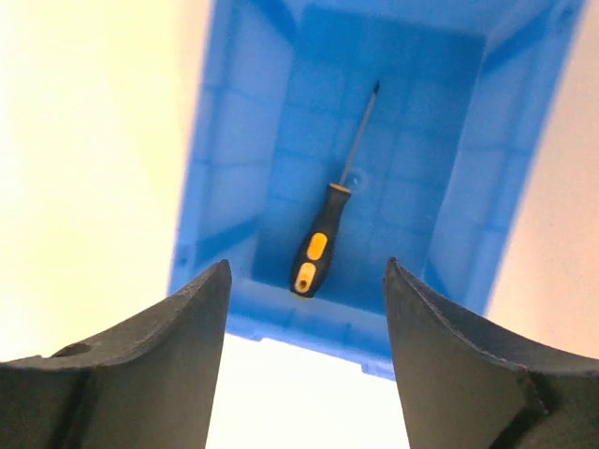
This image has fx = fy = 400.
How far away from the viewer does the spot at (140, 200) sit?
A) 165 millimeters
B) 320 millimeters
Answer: B
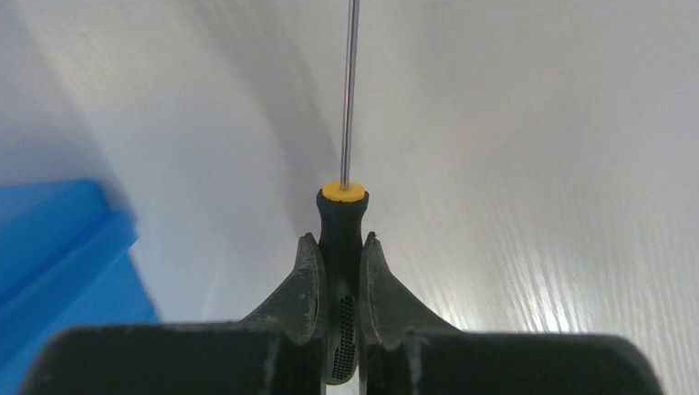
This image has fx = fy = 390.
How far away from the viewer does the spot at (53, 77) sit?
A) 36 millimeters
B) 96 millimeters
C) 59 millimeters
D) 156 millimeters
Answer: D
